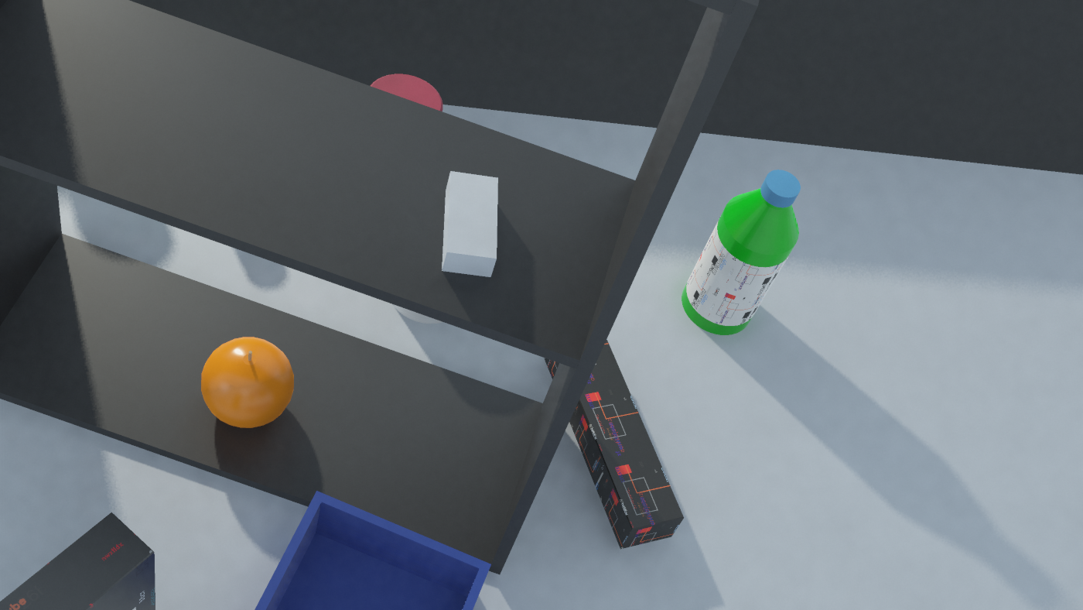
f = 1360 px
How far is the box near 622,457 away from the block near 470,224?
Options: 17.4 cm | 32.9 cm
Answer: 32.9 cm
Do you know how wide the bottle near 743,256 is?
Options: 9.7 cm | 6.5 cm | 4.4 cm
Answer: 6.5 cm
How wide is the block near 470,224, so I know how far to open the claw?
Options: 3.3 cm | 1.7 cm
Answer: 3.3 cm
